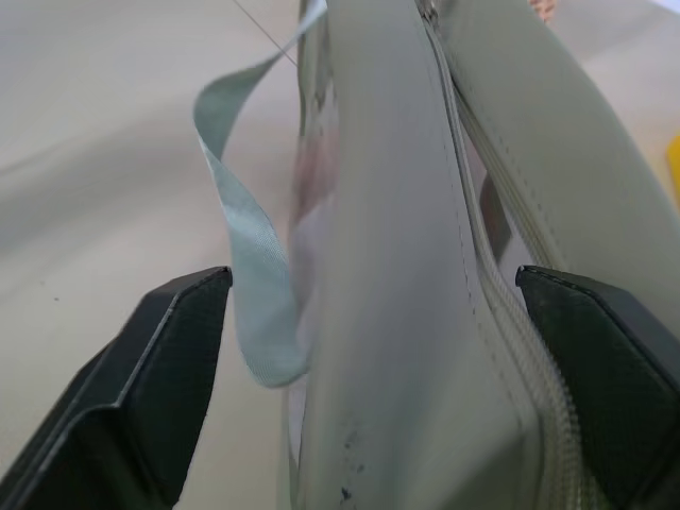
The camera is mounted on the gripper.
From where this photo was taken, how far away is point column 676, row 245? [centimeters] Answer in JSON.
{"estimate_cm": 8.3}
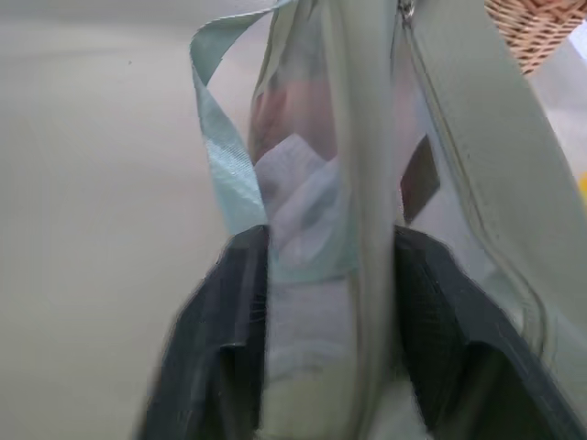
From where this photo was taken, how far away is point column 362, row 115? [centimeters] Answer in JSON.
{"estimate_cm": 9.1}
